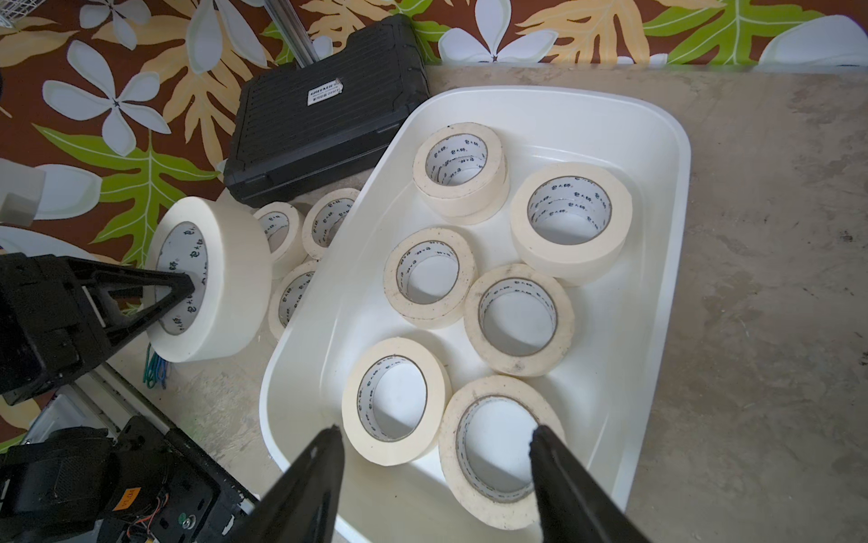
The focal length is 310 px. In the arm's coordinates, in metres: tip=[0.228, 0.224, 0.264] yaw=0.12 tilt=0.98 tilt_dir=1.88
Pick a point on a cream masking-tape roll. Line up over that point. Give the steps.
Cream masking-tape roll: at (209, 242)
Going straight down, the gripper lands at: (499, 447)
Offset right in the image ≈ -0.174 m
Offset up in the image ≈ 0.117 m
Image right, in the arm's axes = (cos(yaw), sin(yaw)) = (cos(0.12), sin(0.12)) = (0.993, 0.120)
Image up, in the arm's axes = (-sin(yaw), cos(yaw)) = (-0.120, 0.993)
Move = offset right * image right + offset up * image up = -0.174 * (0.993, 0.120) + 0.117 * (-0.120, 0.993) = (-0.187, 0.095) m
Goal = tip + move = (0.228, 0.224) + (-0.187, 0.095) = (0.041, 0.319) m
Length of the move = sqrt((-0.187)^2 + 0.095^2) = 0.210 m
Lined up before the move (within 0.02 m)? 0.210 >= 0.02, so no
